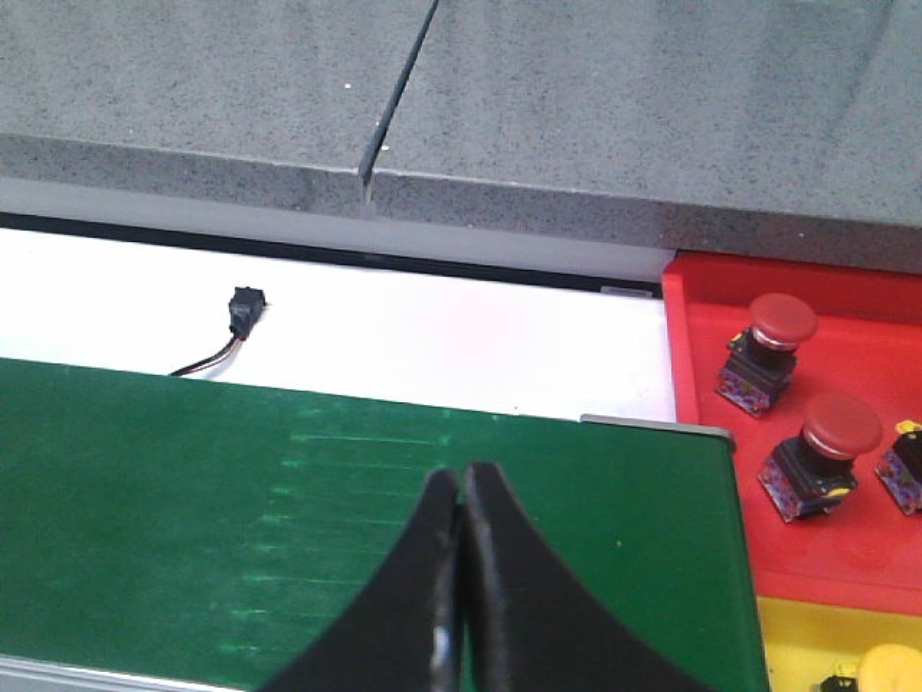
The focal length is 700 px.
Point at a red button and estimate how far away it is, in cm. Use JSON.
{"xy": [782, 316], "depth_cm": 40.3}
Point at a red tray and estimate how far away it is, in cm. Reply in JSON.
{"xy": [856, 555], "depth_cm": 38.5}
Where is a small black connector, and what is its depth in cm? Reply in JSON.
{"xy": [248, 302], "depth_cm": 49.3}
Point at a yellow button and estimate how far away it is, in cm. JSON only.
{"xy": [891, 666], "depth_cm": 27.6}
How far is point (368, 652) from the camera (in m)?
0.067
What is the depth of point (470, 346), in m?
0.487
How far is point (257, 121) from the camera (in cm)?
50.1
